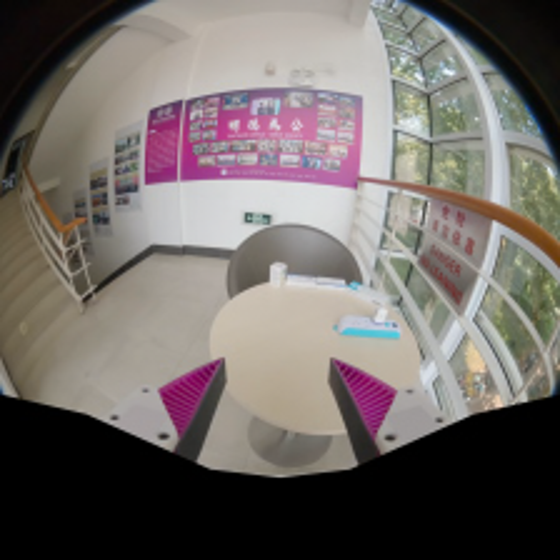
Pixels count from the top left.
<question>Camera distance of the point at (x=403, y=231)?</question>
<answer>I'd say 244.8 cm.</answer>
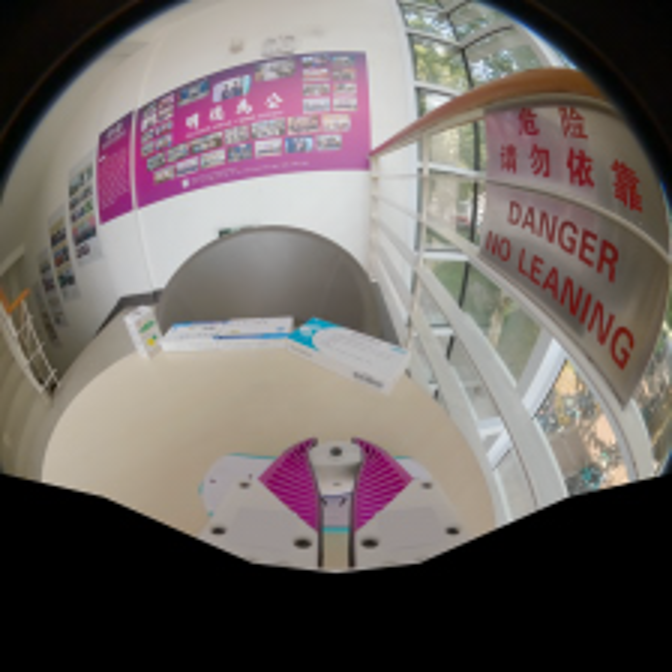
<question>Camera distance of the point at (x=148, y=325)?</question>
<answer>I'd say 34.7 cm.</answer>
